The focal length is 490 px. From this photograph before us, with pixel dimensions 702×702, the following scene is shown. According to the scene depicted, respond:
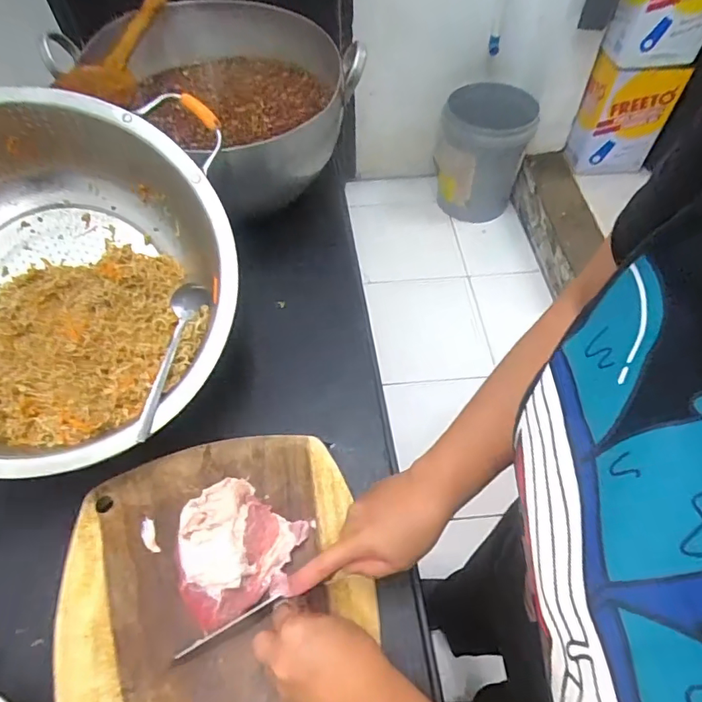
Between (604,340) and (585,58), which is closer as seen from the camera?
(604,340)

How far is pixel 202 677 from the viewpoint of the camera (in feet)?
1.38

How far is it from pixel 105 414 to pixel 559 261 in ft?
4.59

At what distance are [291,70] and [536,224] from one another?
1203 mm

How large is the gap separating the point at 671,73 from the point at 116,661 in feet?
6.09

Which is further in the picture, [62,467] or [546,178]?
[546,178]

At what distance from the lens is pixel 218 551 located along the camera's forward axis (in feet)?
1.48

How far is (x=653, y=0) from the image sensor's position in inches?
52.05

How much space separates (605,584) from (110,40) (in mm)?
982

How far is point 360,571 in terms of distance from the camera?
0.43 metres

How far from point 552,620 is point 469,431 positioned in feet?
0.69

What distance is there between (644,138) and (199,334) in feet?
5.17

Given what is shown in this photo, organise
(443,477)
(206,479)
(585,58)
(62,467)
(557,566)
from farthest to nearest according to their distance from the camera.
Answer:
(585,58) > (206,479) > (62,467) > (443,477) > (557,566)

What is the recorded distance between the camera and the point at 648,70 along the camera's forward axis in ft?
4.66

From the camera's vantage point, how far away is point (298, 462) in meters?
0.53

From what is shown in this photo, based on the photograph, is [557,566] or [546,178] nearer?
[557,566]

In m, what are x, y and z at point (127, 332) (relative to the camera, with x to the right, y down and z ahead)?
(-0.243, -0.020, 0.537)

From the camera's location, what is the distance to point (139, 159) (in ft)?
1.75

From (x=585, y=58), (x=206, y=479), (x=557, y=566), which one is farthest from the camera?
(x=585, y=58)

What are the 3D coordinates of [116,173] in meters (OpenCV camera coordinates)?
(-0.265, -0.201, 0.557)

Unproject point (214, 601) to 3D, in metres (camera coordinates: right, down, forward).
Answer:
(-0.122, 0.223, 0.440)

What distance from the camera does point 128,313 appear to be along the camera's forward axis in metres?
0.54

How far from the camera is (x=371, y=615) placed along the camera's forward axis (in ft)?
1.47
